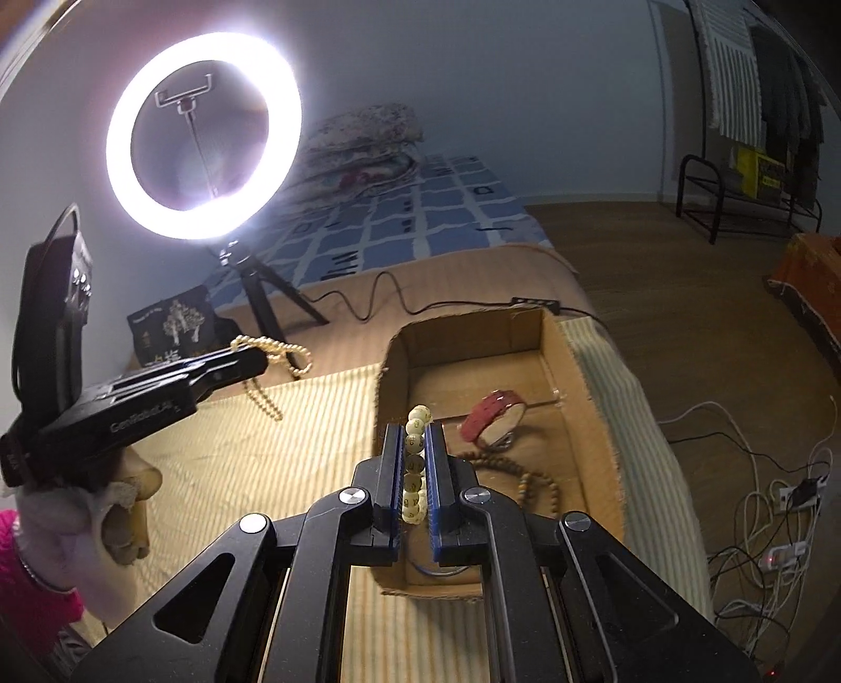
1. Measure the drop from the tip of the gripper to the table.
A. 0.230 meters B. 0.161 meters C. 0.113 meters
B
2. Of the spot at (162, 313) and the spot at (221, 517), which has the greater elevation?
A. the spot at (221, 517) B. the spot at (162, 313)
B
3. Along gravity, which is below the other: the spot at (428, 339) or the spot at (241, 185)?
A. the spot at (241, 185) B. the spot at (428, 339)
B
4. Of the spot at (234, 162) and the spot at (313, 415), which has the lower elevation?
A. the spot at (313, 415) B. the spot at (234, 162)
A
